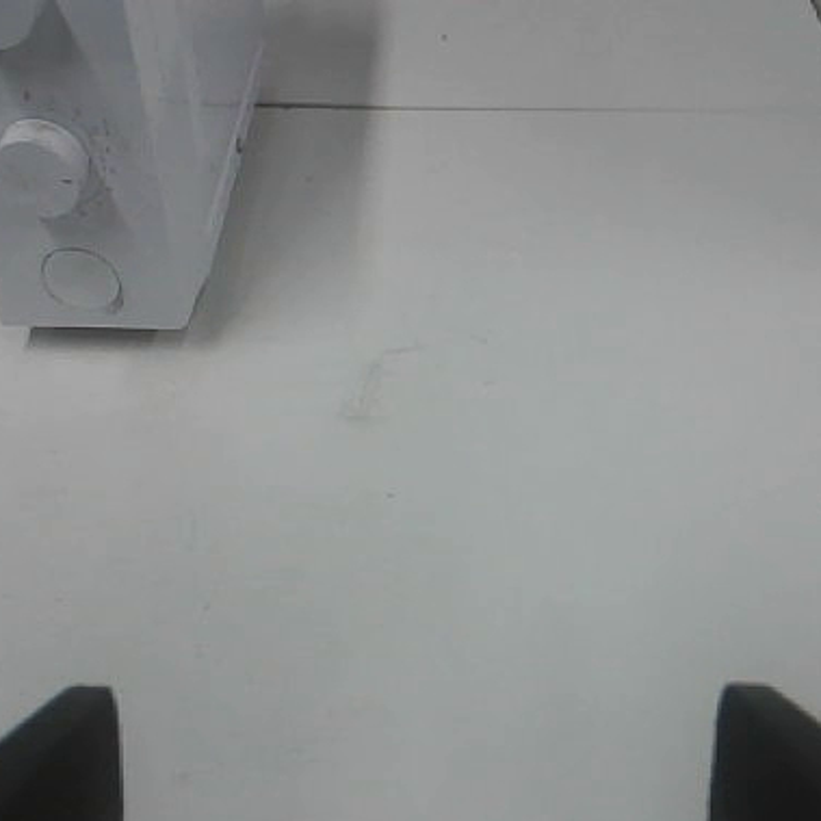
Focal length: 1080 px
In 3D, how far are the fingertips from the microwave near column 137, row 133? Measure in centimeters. 39.1cm
